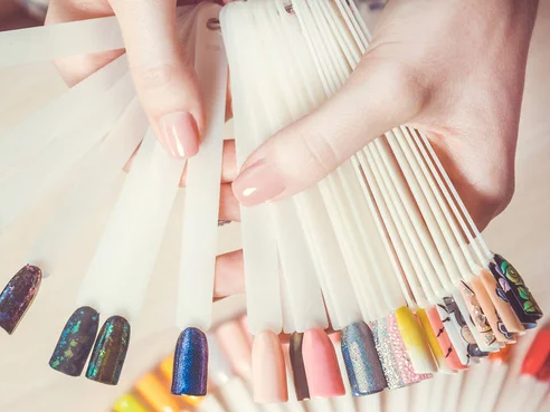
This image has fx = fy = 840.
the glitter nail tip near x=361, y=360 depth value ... 26cm
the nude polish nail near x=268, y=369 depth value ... 27cm
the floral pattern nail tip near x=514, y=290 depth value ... 25cm
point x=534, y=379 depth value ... 36cm
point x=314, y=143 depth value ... 26cm
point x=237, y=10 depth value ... 29cm
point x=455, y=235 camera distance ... 26cm
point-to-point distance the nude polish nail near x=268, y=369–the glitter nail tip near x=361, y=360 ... 3cm
